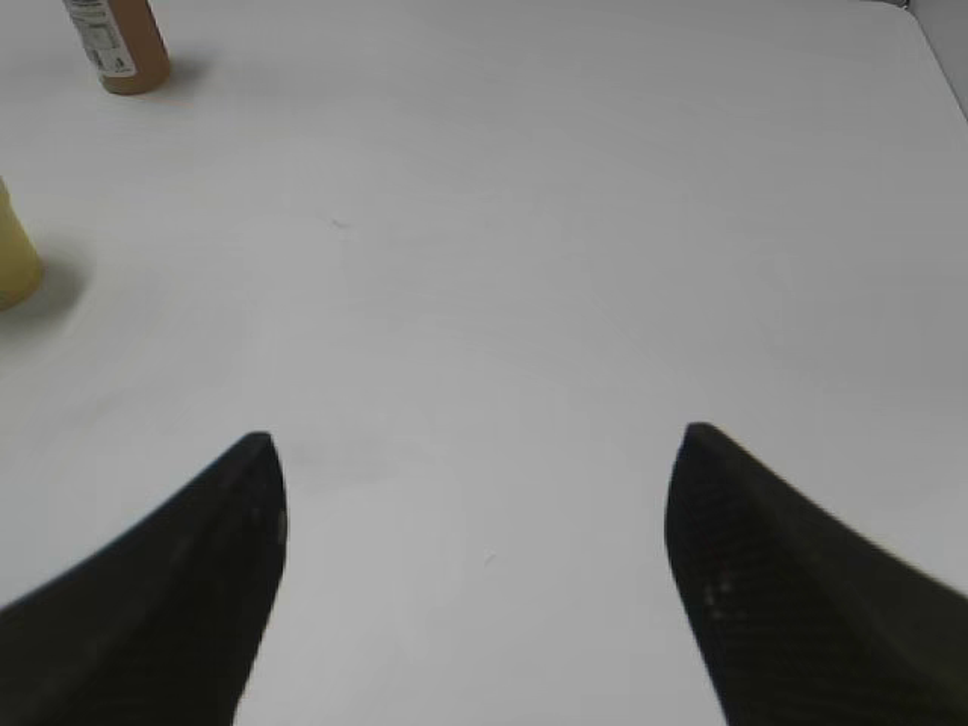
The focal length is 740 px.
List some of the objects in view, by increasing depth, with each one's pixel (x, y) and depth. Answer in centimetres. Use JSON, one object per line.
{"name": "yellow bottle", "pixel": [20, 265], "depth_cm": 41.0}
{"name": "brown bottle", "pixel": [121, 38], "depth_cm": 50.2}

